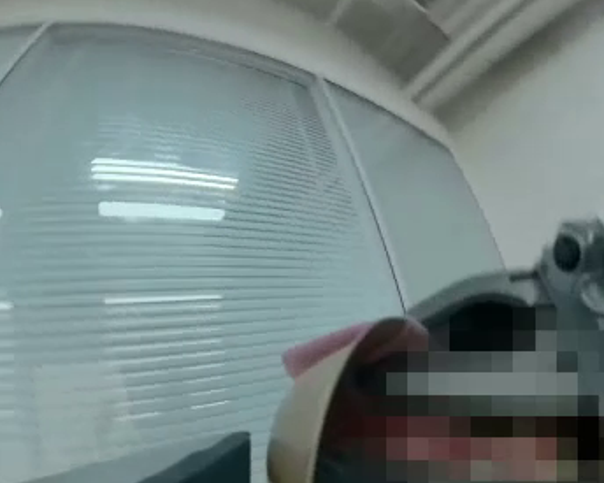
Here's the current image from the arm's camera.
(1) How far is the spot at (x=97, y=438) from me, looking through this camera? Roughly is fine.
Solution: 0.24 metres
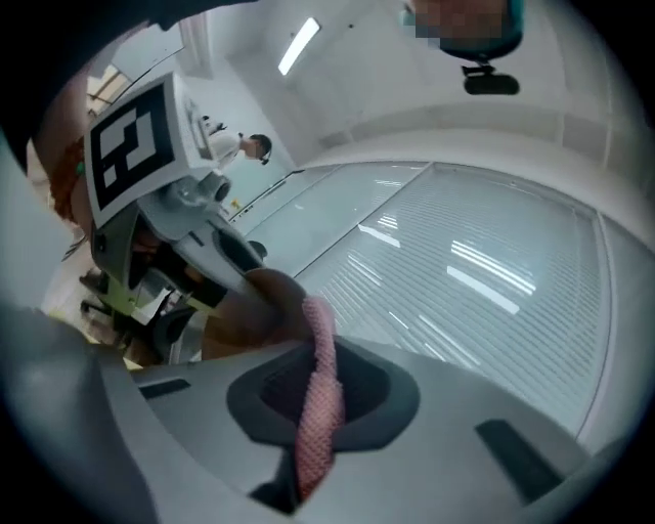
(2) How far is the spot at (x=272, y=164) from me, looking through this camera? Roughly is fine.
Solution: 3.05 metres
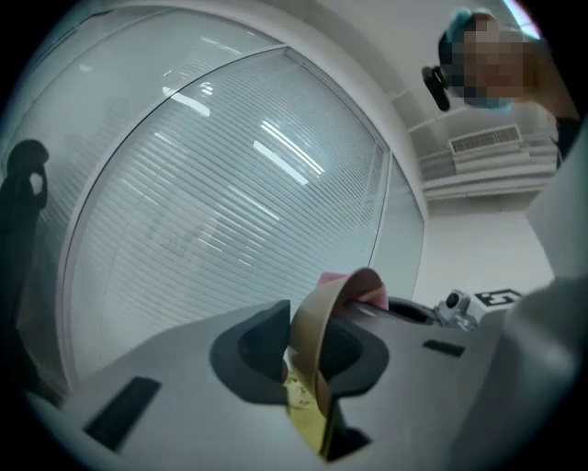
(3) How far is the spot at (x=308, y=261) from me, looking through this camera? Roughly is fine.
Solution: 0.49 metres
